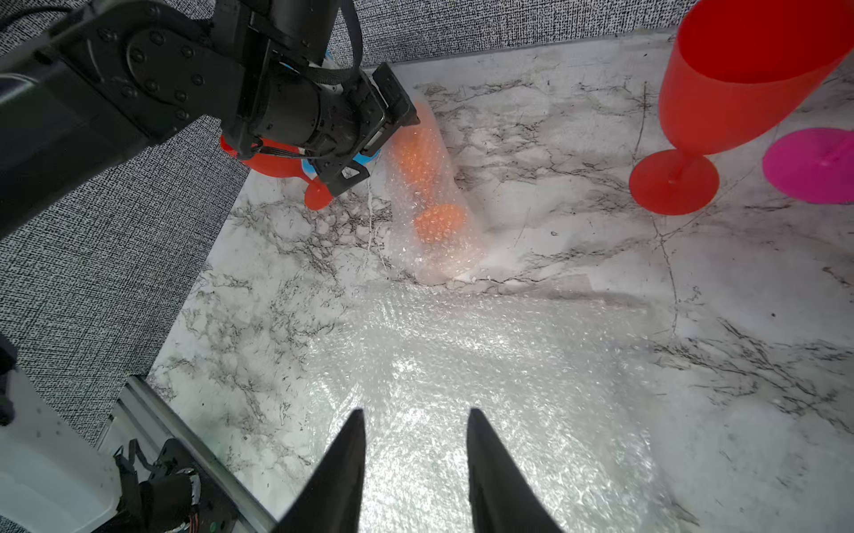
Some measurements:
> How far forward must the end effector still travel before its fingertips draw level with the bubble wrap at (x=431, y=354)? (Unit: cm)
21.9 cm
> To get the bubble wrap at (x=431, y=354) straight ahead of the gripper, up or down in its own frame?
Down
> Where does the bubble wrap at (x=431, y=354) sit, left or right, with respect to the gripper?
Right
